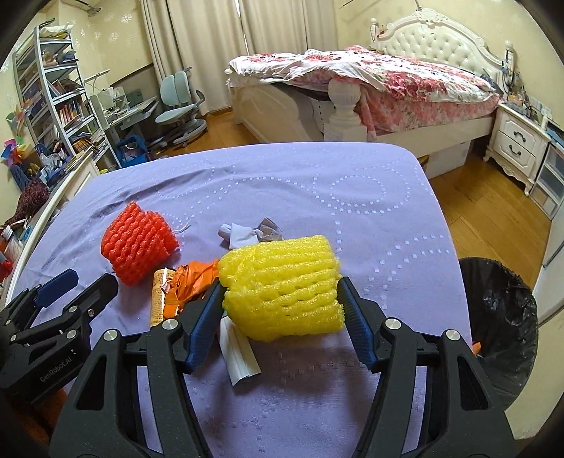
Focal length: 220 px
- How far is the spot at (246, 234) from where the picture was taken? No need to be exact.
- 16 cm.
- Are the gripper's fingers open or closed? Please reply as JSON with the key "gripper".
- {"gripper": "open"}
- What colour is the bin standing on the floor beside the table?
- The bin is black.
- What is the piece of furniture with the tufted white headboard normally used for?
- Sleeping on
